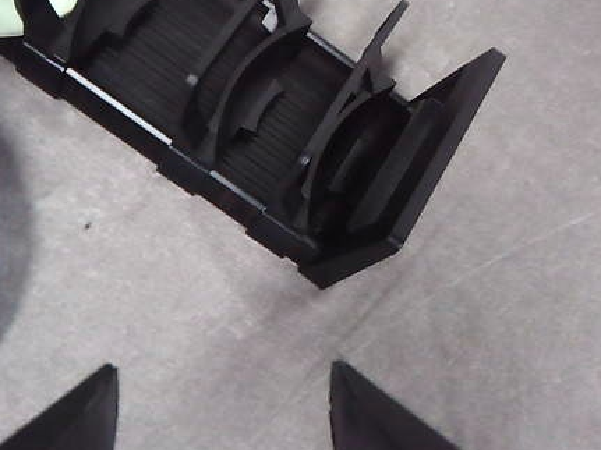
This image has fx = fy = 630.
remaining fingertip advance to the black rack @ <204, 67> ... 15.6 centimeters
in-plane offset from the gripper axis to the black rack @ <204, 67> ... 0.8 centimeters to the left / 4.3 centimeters up
